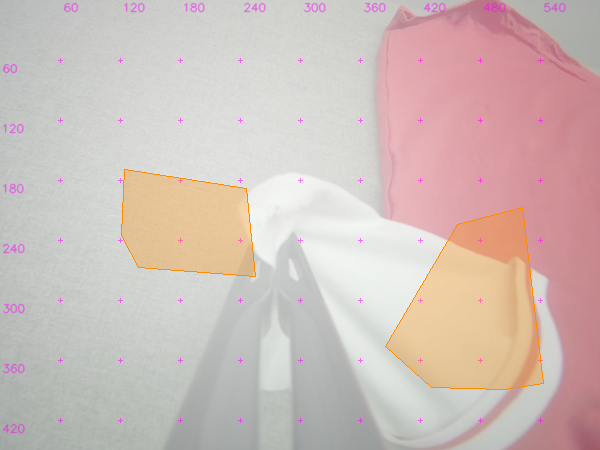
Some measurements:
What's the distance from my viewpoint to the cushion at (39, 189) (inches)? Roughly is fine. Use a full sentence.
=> The cushion at (39, 189) lies at roughly 6 inches from the camera.
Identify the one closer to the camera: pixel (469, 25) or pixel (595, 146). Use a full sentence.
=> Of pixel (469, 25) and pixel (595, 146), the one in front from the camera's view is pixel (595, 146).
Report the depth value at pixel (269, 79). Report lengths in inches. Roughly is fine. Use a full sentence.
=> The photo places pixel (269, 79) at a depth of 8 inches.
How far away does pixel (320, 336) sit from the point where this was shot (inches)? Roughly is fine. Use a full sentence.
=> Pixel (320, 336) appears at a camera distance of 3 inches.
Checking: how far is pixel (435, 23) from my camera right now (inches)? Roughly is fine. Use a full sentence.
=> The photo places pixel (435, 23) at a depth of 11 inches.
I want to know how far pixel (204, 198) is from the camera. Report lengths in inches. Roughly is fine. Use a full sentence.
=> Pixel (204, 198) is at a depth of 6 inches.
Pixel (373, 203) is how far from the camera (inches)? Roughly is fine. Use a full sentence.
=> The estimated depth of pixel (373, 203) from the camera is 7 inches.
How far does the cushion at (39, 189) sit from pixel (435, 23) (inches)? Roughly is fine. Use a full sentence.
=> The straight-line distance between pixel (435, 23) and the cushion at (39, 189) is 13 inches.
